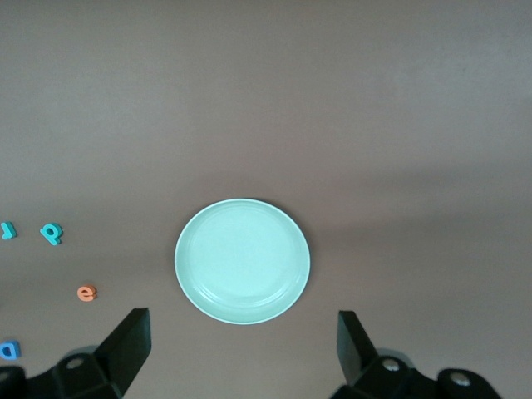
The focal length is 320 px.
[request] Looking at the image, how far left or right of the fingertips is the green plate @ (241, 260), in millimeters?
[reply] The horizontal offset in the image from the tool tip to the green plate @ (241, 260) is 27 millimeters left.
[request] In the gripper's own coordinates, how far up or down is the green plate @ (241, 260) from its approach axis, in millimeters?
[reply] In the gripper's frame, the vertical correction needed to align with the green plate @ (241, 260) is 69 millimeters down.
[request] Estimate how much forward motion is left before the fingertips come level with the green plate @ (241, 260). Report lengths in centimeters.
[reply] The approach depth from the fingertips to the green plate @ (241, 260) is about 32.2 centimeters.
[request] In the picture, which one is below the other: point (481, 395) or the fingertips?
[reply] Point (481, 395) appears below the fingertips in the picture.
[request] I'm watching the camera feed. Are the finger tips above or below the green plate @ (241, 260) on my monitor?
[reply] The finger tips appear below the green plate @ (241, 260) in the picture.
